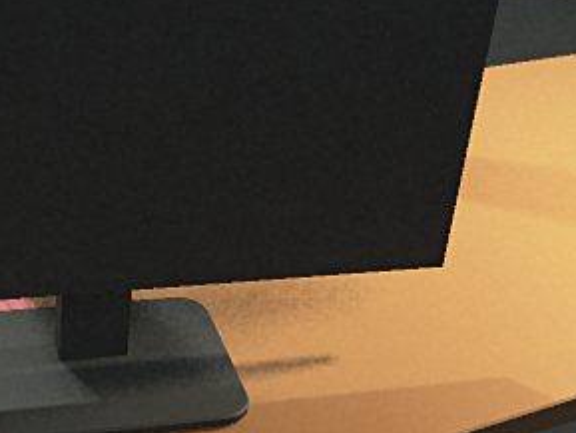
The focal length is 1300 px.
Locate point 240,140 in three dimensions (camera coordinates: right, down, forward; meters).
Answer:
(-0.035, -0.056, 0.962)

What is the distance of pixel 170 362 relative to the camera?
103.8 centimetres

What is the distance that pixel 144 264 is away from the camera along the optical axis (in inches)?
38.96

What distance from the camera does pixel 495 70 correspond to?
1.69 metres

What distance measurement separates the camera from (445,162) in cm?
103.1

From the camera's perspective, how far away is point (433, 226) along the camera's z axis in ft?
3.48

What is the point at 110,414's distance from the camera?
0.97m

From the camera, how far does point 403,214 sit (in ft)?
3.42

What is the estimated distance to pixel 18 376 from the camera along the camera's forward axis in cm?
99.9

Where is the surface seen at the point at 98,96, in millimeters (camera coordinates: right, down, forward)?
(-132, -83, 908)

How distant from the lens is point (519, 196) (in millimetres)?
1388

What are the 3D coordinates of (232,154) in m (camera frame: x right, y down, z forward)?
(-0.042, -0.046, 0.966)
